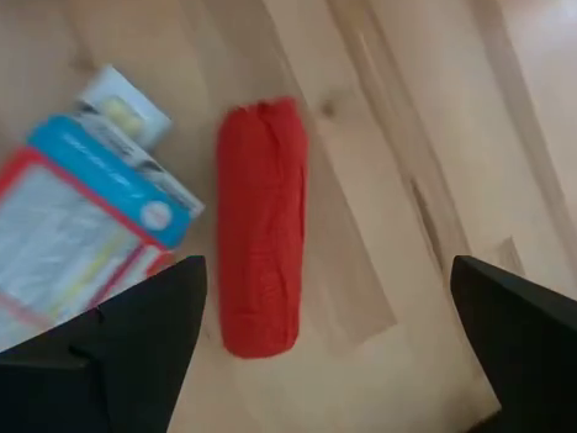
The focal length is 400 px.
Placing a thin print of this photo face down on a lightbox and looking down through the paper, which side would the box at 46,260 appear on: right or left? right
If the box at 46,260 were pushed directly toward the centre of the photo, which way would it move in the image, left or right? right
